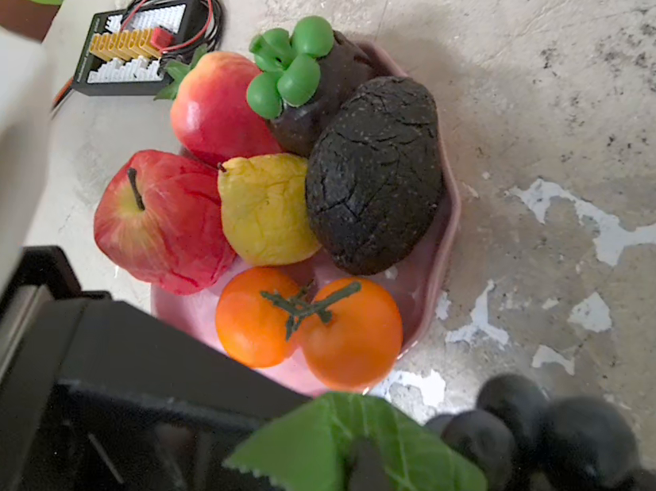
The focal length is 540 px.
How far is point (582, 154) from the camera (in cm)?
22.9
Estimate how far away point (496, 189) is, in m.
0.245
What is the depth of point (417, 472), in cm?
9.4
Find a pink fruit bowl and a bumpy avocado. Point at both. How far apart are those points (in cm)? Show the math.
Pink fruit bowl: at (414, 281), depth ≈ 24.3 cm
Bumpy avocado: at (372, 165), depth ≈ 20.8 cm
Difference in the image plane ≈ 5.3 cm
Depth difference = 24.3 - 20.8 = 3.5 cm
Total distance = sqrt(difference in the image plane^2 + depth difference^2) = sqrt(5.3^2 + 3.5^2) = 6.4 cm
